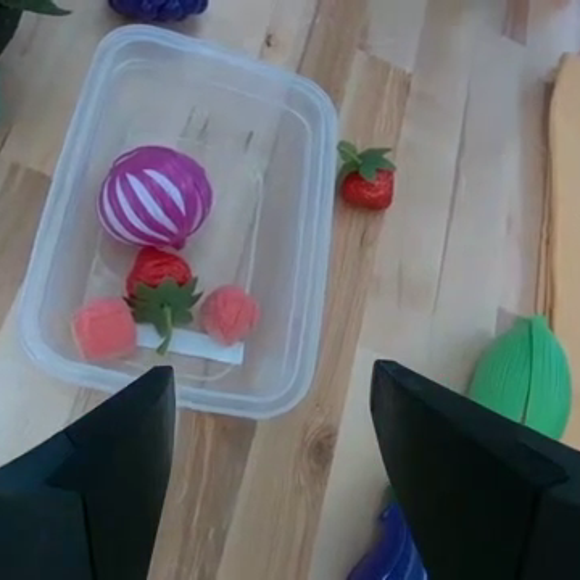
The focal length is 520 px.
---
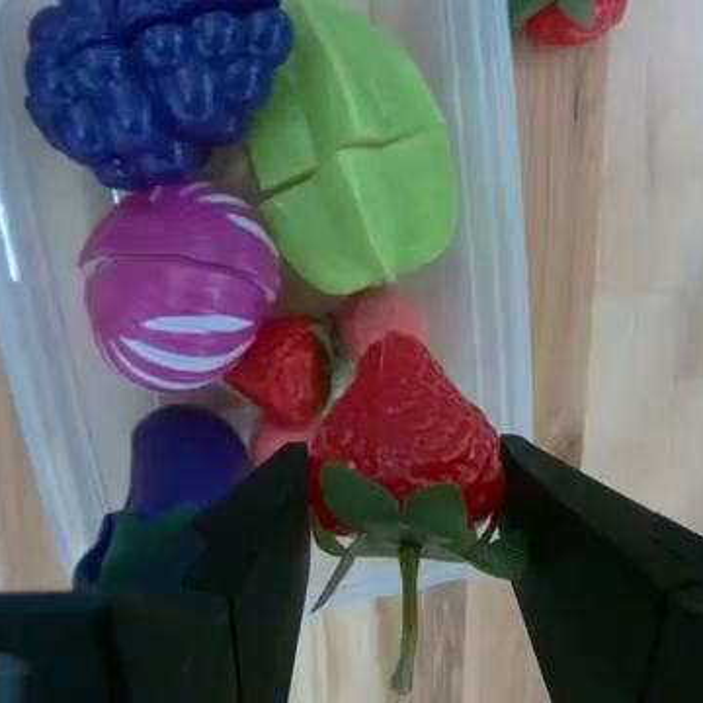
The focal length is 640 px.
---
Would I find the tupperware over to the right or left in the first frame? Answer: left
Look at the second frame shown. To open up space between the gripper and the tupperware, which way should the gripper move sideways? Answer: left
